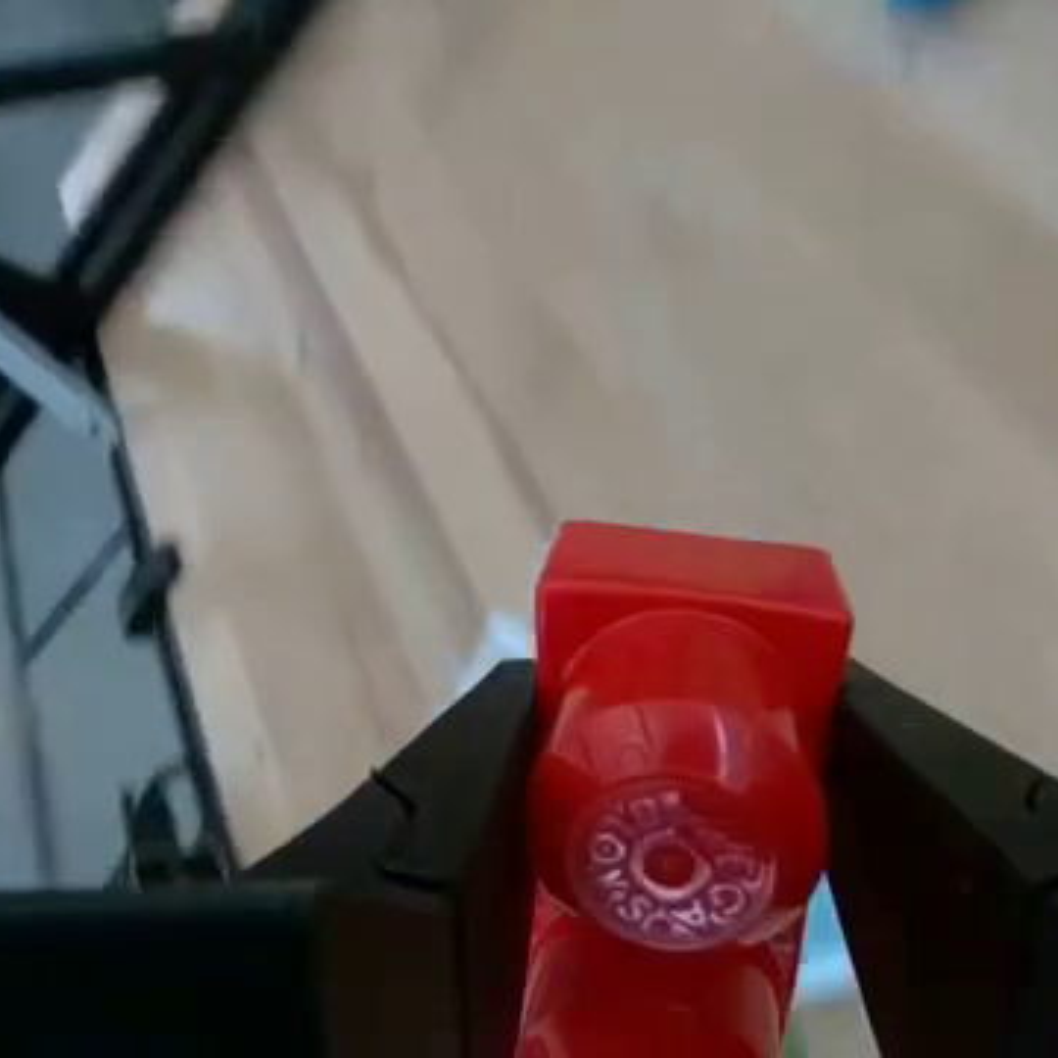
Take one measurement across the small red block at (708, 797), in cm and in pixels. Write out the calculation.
Real size ≈ 2.5 cm
Opposite edges: (530, 789), (824, 803)
Apparent size = sqrt((824 - 530)^2 + (803 - 789)^2) = 294 px
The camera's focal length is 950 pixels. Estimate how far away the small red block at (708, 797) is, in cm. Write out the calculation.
Depth = focal length * real size / apparent size = 950 * 2.5 / 294 = 8.1 cm
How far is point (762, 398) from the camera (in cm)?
32.7
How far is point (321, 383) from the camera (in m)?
0.48
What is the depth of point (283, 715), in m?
0.44
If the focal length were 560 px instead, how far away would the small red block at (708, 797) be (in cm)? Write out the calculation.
Depth = focal length * real size / apparent size = 560 * 2.5 / 294 = 4.8 cm
